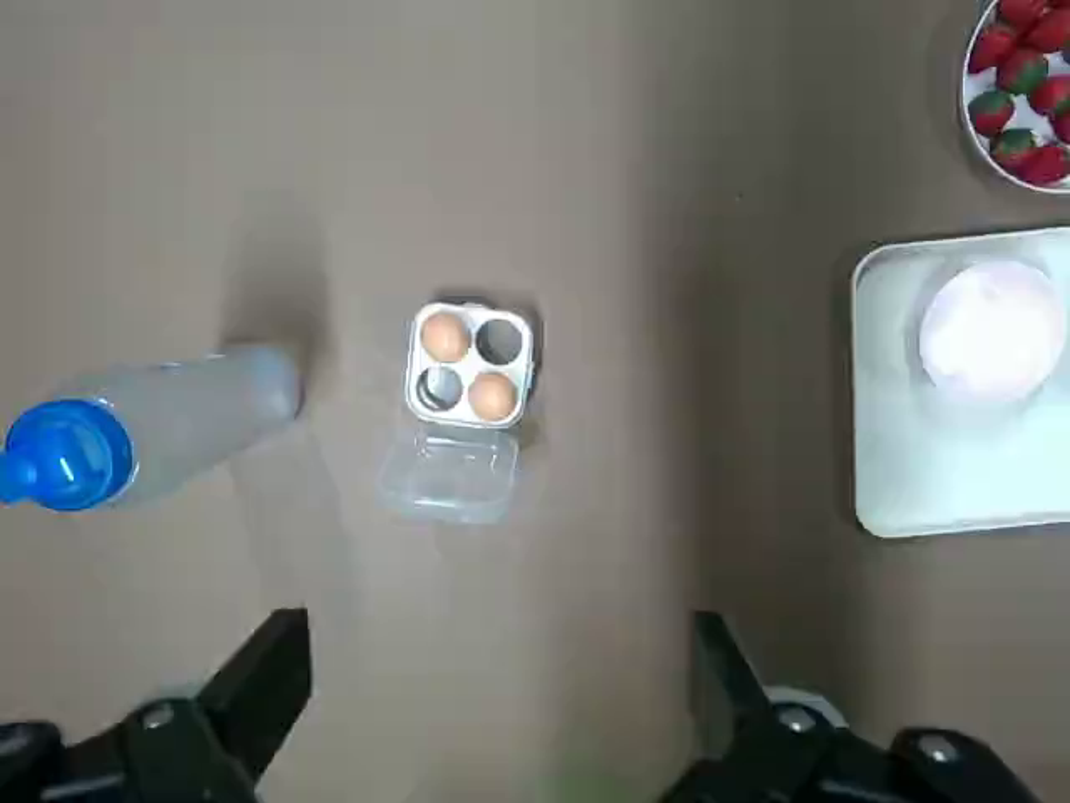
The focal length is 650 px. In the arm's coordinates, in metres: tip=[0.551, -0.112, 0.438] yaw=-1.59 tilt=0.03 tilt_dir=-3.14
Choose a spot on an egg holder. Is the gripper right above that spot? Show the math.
Egg holder: at (437, 385)
Spot straight below the gripper: (536, 391)
Gap right in the image: about -0.089 m
Gap up in the image: about 0.007 m
Image right, in the arm's axes = (cos(yaw), sin(yaw)) = (cos(-1.59), sin(-1.59)) = (-0.019, -1.000)
Image up, in the arm's axes = (-sin(yaw), cos(yaw)) = (1.000, -0.019)
Move = gap right * image right + gap up * image up = -0.089 * (-0.019, -1.000) + 0.007 * (1.000, -0.019) = (0.009, 0.089) m
New position = tip + move = (0.551, -0.112) + (0.009, 0.089) = (0.560, -0.023) m
Length of the move = sqrt(0.009^2 + 0.089^2) = 0.089 m
Lined up (within 0.02 m)? 0.089 >= 0.02, so no
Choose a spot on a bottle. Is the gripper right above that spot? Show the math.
Bottle: at (124, 434)
Spot straight below the gripper: (536, 391)
Gap right in the image: about -0.235 m
Gap up in the image: about 0.004 m
Image right, in the arm's axes = (cos(yaw), sin(yaw)) = (cos(-1.59), sin(-1.59)) = (-0.019, -1.000)
Image up, in the arm's axes = (-sin(yaw), cos(yaw)) = (1.000, -0.019)
Move = gap right * image right + gap up * image up = -0.235 * (-0.019, -1.000) + 0.004 * (1.000, -0.019) = (0.008, 0.235) m
New position = tip + move = (0.551, -0.112) + (0.008, 0.235) = (0.559, 0.123) m
Length of the move = sqrt(0.008^2 + 0.235^2) = 0.235 m
Lined up (within 0.02 m)? 0.235 >= 0.02, so no
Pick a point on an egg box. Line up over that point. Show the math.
Egg box: at (470, 372)
Spot straight below the gripper: (536, 391)
Gap right in the image: about -0.057 m
Gap up in the image: about 0.020 m
Image right, in the arm's axes = (cos(yaw), sin(yaw)) = (cos(-1.59), sin(-1.59)) = (-0.019, -1.000)
Image up, in the arm's axes = (-sin(yaw), cos(yaw)) = (1.000, -0.019)
Move = gap right * image right + gap up * image up = -0.057 * (-0.019, -1.000) + 0.020 * (1.000, -0.019) = (0.021, 0.057) m
New position = tip + move = (0.551, -0.112) + (0.021, 0.057) = (0.572, -0.055) m
Length of the move = sqrt(0.021^2 + 0.057^2) = 0.061 m
Already lined up (within 0.02 m)? 0.061 >= 0.02, so no
